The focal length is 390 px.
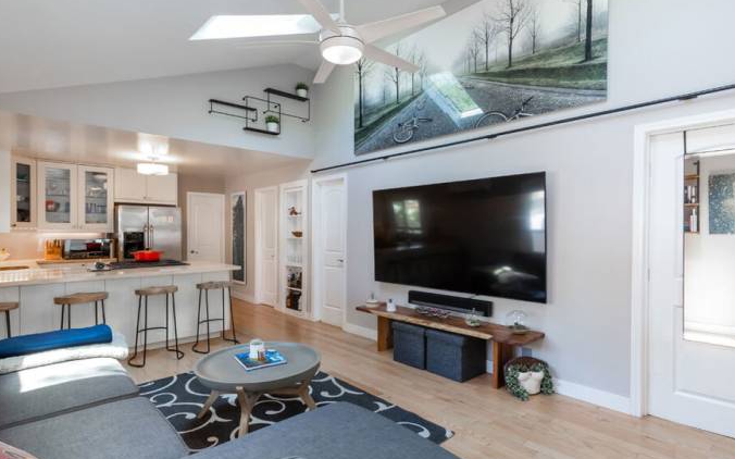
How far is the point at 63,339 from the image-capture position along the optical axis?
2.64 metres

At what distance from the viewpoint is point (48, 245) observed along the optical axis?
19.5 feet

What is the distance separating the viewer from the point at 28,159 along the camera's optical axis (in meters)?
5.42

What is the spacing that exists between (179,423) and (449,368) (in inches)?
87.8

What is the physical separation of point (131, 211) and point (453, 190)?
16.8ft

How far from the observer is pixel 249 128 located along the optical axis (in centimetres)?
502

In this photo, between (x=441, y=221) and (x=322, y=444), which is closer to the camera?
(x=322, y=444)

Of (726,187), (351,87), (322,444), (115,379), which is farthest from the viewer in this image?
(351,87)

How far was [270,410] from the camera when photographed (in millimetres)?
2924

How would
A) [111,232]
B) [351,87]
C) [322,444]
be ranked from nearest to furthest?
1. [322,444]
2. [351,87]
3. [111,232]

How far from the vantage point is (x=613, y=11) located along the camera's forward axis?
3.02 m

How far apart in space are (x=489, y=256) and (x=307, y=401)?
201 cm

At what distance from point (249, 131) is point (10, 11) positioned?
2.96 metres

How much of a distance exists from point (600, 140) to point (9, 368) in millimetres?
4303

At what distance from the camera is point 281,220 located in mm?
6544

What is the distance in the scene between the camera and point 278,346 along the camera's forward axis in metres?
3.11

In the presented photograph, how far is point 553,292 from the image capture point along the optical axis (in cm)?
335

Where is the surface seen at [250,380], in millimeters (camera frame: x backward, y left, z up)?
(-2444, 727, -937)

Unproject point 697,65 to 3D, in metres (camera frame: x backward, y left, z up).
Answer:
(-2.68, -2.23, 1.11)

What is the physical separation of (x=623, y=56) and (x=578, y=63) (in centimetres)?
31

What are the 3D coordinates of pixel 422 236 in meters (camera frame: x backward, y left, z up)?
(-4.20, -0.58, -0.08)

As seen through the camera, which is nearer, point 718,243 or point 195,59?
point 718,243
